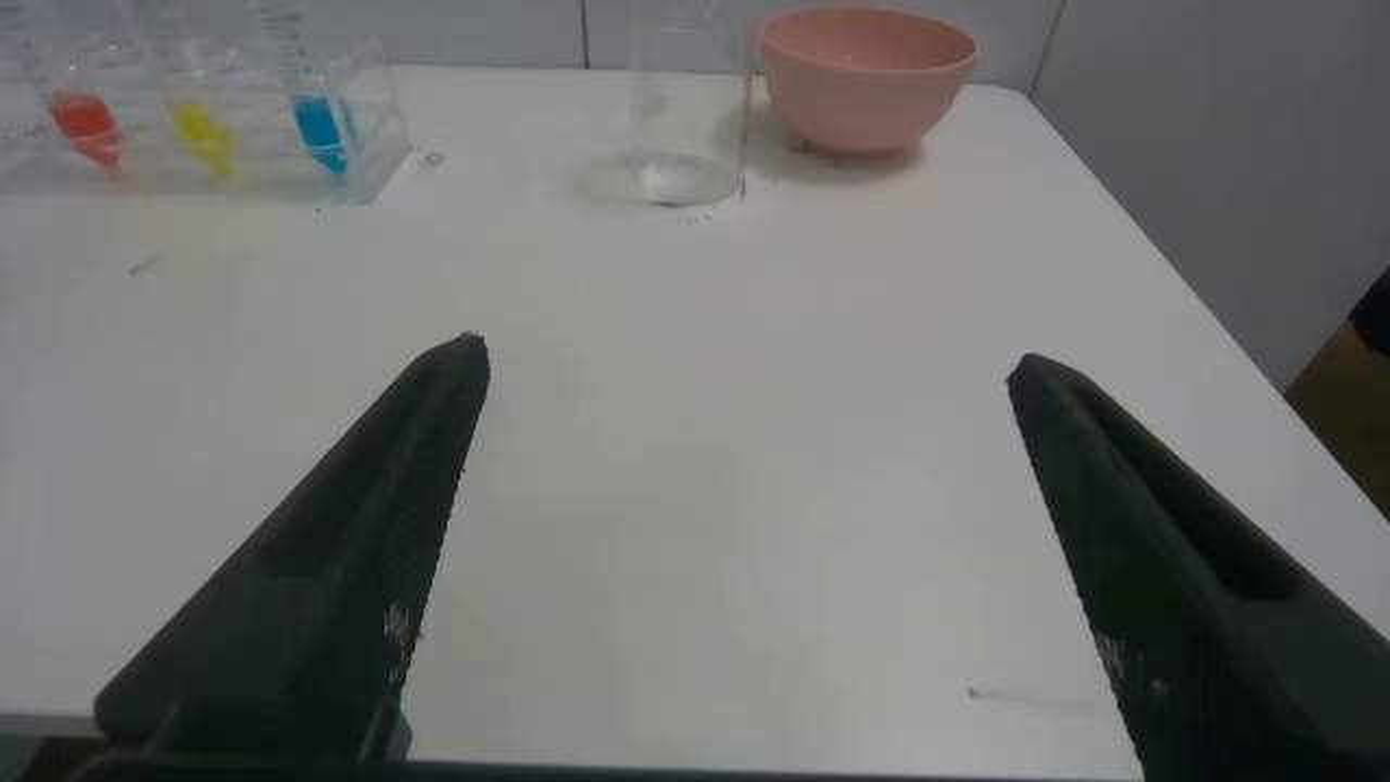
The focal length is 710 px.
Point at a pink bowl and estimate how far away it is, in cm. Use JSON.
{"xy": [880, 51], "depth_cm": 53.5}
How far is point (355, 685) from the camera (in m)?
0.075
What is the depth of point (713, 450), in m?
0.292
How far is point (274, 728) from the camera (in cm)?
6.3
